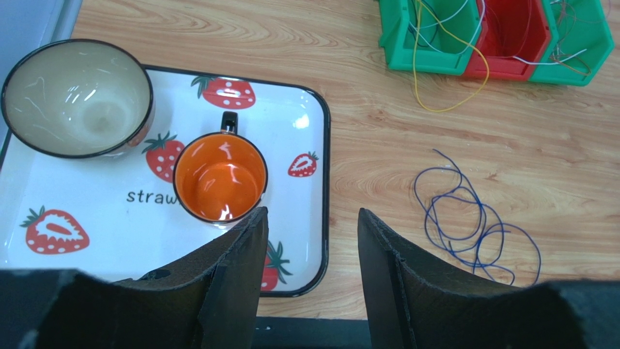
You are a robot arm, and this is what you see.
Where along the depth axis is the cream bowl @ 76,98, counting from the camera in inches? 13.4
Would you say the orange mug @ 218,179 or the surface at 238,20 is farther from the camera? surface at 238,20
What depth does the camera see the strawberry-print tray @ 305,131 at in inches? 16.5
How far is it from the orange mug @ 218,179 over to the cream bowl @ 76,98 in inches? 6.9
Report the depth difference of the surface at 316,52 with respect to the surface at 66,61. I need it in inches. 5.5
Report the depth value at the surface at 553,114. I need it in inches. 20.9
